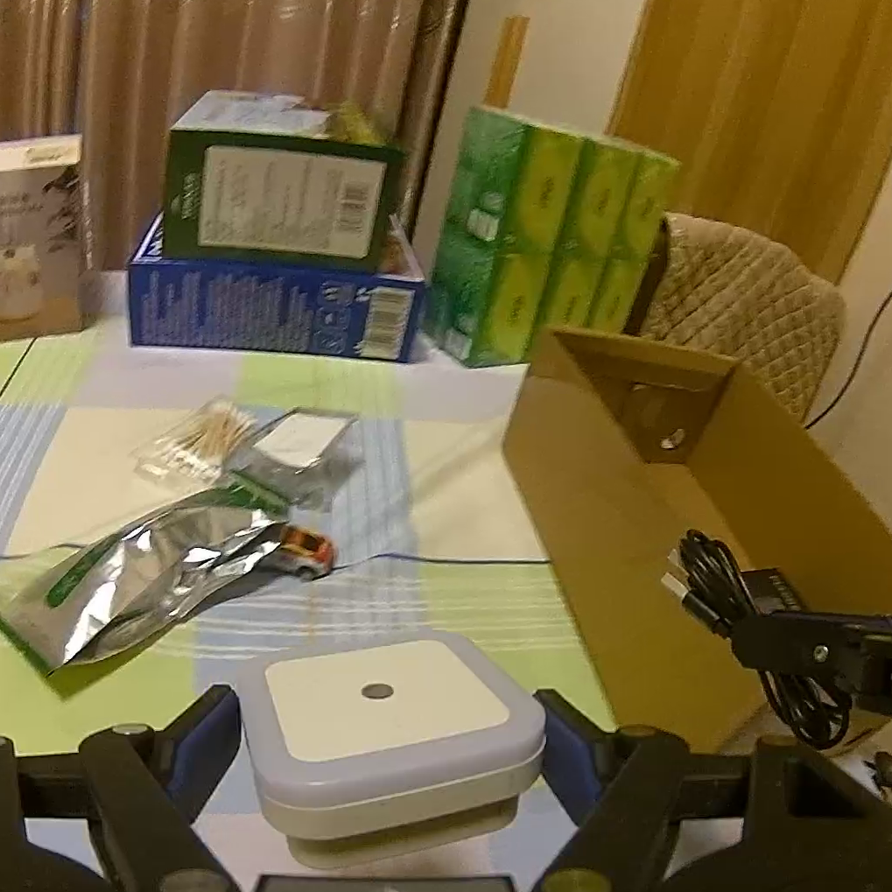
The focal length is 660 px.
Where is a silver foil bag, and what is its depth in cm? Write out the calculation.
Location: (149, 574)
Edges: (117, 530), (169, 627)
Size in the image = sqrt((169 - 117)^2 + (627 - 530)^2) = 110 px
True size: about 6.5 cm
Distance from the camera = focal length * true size / size in the image = 660 * 6.5 / 110 = 39.0 cm
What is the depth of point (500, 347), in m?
0.670
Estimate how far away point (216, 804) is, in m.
0.305
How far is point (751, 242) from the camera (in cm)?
74.1
